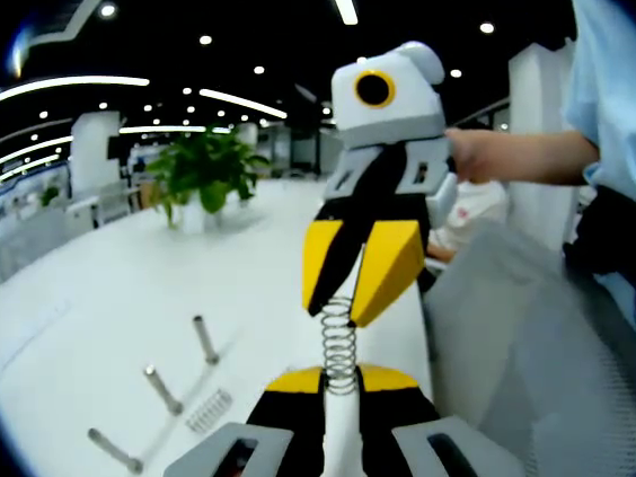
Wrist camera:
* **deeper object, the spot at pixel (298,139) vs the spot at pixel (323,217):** The spot at pixel (298,139)
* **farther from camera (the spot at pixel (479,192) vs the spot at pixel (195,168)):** The spot at pixel (479,192)
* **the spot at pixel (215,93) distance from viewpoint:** 4.23 m
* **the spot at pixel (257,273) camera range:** 0.41 m
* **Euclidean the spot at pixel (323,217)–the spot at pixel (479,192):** 0.92 m
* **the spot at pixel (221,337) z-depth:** 0.25 m
